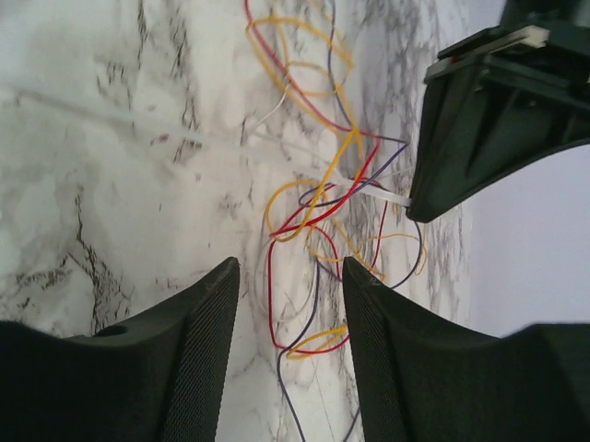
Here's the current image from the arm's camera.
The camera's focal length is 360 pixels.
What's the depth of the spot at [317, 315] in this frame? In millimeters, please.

275 mm

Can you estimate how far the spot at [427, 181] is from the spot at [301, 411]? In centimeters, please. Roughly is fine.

18 cm

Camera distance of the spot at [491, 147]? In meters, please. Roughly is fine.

0.19 m

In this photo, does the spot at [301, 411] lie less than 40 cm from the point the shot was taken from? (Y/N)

Y

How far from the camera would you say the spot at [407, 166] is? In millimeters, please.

417 mm

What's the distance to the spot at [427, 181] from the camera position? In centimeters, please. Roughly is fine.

19 cm

